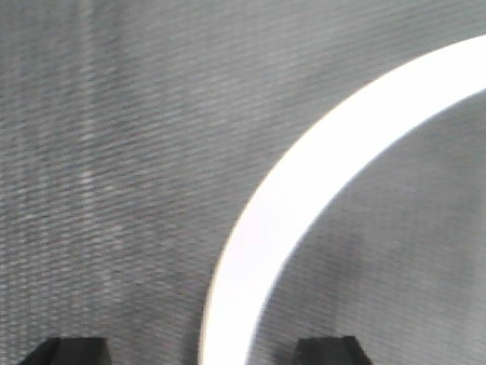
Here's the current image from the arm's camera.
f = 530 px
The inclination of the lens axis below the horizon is 81°.
